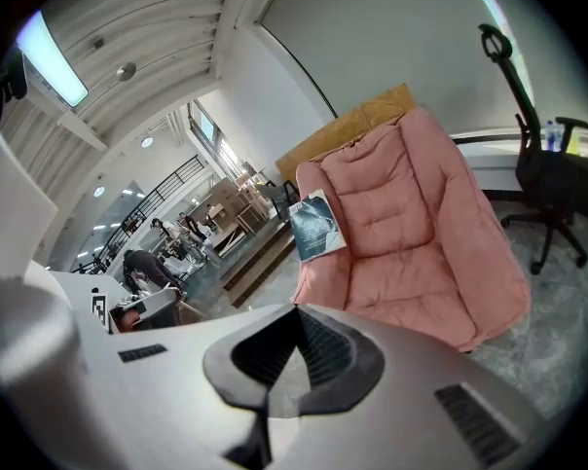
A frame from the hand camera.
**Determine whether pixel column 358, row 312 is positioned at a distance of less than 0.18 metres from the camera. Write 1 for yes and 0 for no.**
0

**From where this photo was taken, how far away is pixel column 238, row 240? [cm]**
Roughly 270.1 centimetres from the viewpoint.

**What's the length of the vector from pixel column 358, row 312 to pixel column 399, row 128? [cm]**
approx 70.3 centimetres

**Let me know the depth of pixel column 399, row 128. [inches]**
16.9 inches.

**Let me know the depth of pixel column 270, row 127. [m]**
Somewhere near 1.807 metres.

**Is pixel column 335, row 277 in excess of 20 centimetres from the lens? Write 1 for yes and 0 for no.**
1

